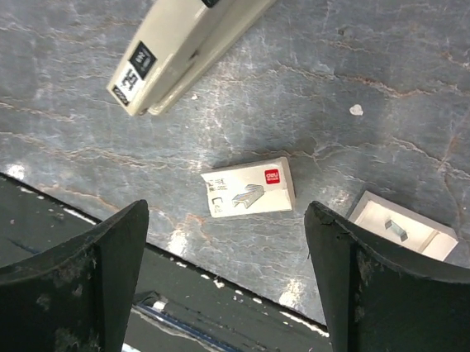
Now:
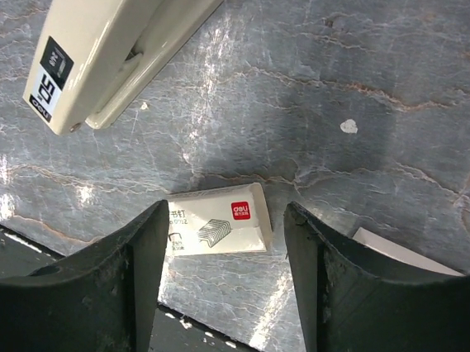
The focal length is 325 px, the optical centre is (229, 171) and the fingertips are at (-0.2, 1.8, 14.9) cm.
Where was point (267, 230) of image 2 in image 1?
[291, 194]
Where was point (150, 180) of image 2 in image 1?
[196, 157]
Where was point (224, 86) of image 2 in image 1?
[259, 80]
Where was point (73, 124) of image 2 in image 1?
[143, 109]
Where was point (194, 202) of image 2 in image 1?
[234, 172]
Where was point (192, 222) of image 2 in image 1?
[231, 187]
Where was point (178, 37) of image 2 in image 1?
[226, 43]
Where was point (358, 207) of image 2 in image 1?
[364, 175]
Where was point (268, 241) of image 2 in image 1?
[293, 204]
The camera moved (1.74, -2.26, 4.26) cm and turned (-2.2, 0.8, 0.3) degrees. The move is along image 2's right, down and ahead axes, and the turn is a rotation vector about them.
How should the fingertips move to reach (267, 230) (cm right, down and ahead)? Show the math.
Match in image 1: (291, 194)
Lens distortion: small
With the camera's turn undone = (291, 194) rotated by (2.2, -0.8, -0.3) degrees = (286, 181)
Disparity in y = 181 − 230 = -49 px
Pixels from centre = 181 − 171 = 10 px
Depth = (focal length × move down − pixels from centre × move ahead) ÷ disparity = (325 × (-2.26) − 10 × 4.26) ÷ (-49) = (-734.5 − 42.6) ÷ (-49) = -777.1 ÷ (-49) = 15.9 cm
Right of the camera = (x − centre x) × depth ÷ focal length = (267 − 229) × 15.9 ÷ 325 = 1.9 cm
Down from the camera = (y − centre y) × depth ÷ focal length = (230 − 171) × 15.9 ÷ 325 = 2.9 cm
Offset = (right, down, depth) − fingertips = (1.9, 2.9, 15.9) − (-0.2, 1.8, 14.9) = (2.1, 1.1, 1.0) cm
Would the fingertips close on that exact spot? maybe
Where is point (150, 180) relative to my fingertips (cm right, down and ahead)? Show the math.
Match in image 1: (196, 157)
Lens distortion: small
With the camera's turn undone = (196, 157) rotated by (2.2, -0.8, -0.3) degrees = (191, 145)
Disparity in x = 191 − 150 = 41 px
Pixels from centre = 191 − 229 = -38 px
Depth = (focal length × move right − pixels from centre × move ahead) ÷ disparity = (325 × 1.74 − (-38) × 4.26) ÷ 41 = (565.5 − (-161.88)) ÷ 41 = 727.38 ÷ 41 = 17.7 cm
Right of the camera = (x − centre x) × depth ÷ focal length = (150 − 229) × 17.7 ÷ 325 = -4.3 cm
Down from the camera = (y − centre y) × depth ÷ focal length = (180 − 171) × 17.7 ÷ 325 = 0.5 cm
Offset = (right, down, depth) − fingertips = (-4.3, 0.5, 17.7) − (-0.2, 1.8, 14.9) = (-4.1, -1.3, 2.8) cm
Would the fingertips close on that exact spot? no
